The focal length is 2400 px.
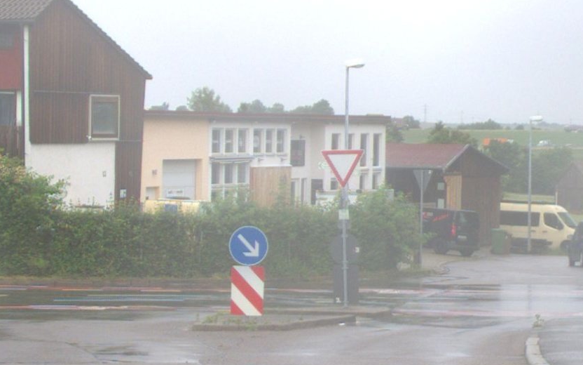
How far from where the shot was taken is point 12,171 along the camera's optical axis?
6568cm

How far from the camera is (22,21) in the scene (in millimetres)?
73796

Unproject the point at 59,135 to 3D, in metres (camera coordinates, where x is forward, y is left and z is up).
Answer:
(74.07, 7.11, 1.44)

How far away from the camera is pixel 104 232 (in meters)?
65.0

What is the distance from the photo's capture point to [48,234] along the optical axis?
65.4 metres

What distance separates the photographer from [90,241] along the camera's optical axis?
6520cm

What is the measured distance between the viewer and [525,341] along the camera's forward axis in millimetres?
32428

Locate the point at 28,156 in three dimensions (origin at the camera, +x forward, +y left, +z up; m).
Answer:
(66.19, 7.21, 0.70)

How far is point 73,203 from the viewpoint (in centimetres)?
6540

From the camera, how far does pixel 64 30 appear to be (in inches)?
2926

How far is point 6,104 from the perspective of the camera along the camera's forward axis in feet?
251
